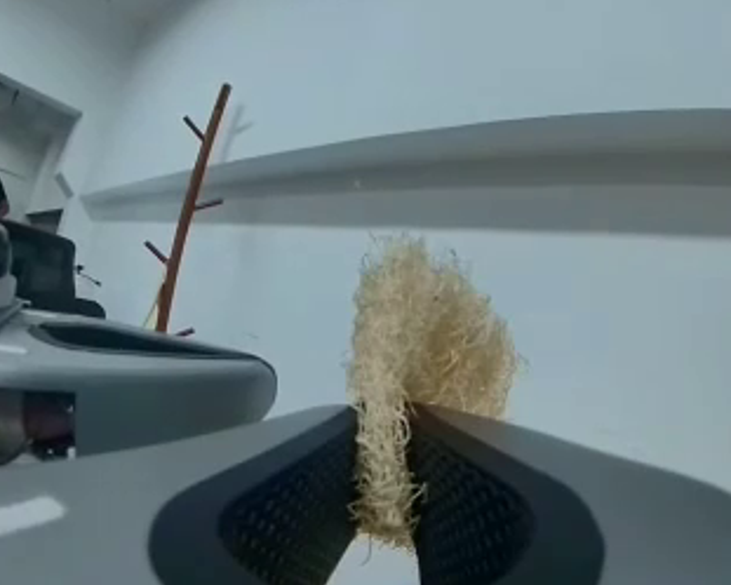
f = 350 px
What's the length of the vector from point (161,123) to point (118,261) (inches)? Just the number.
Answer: 31.1
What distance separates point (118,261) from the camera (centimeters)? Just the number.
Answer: 170.5
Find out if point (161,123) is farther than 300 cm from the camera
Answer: no
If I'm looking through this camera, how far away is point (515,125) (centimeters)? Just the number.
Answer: 51.6
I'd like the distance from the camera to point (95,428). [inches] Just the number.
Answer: 3.3
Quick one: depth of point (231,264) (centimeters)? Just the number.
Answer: 111.8
